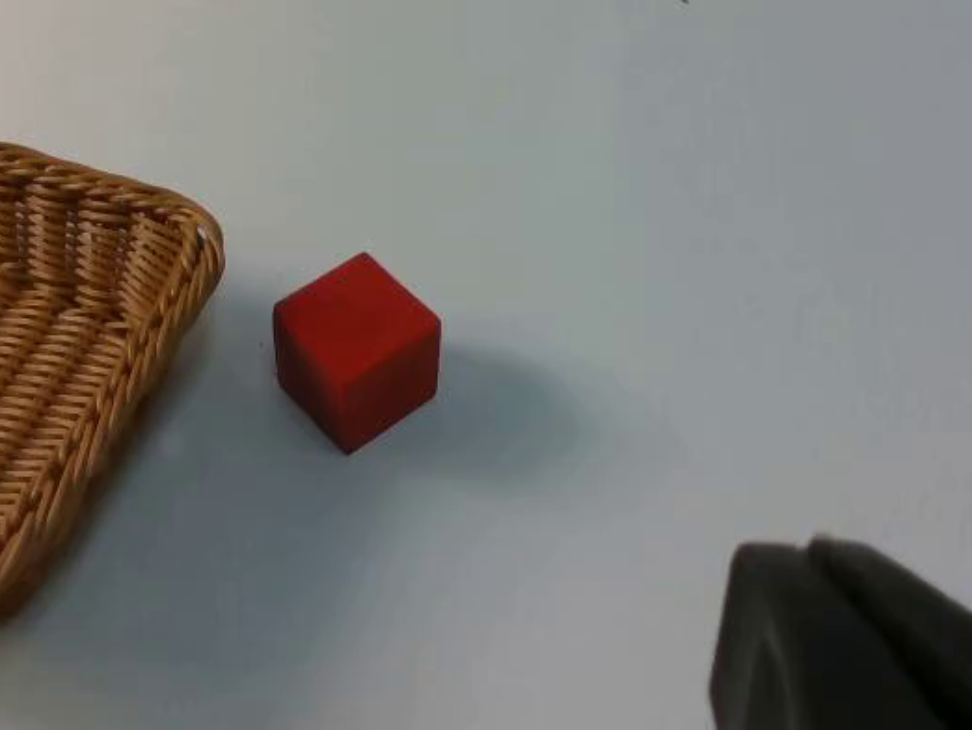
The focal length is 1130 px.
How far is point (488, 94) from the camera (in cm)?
62.8
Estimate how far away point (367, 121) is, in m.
0.612
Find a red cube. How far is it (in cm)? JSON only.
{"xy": [358, 343], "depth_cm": 44.3}
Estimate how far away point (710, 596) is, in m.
0.429
